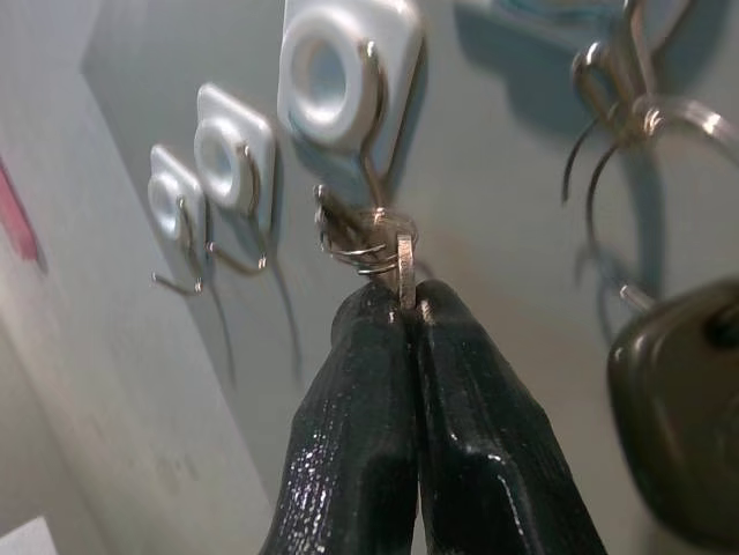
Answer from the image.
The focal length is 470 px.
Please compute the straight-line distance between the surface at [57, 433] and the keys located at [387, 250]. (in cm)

110.7

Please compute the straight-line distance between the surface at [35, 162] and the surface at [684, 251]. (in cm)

48.3

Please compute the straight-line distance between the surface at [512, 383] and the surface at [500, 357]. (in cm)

0.7

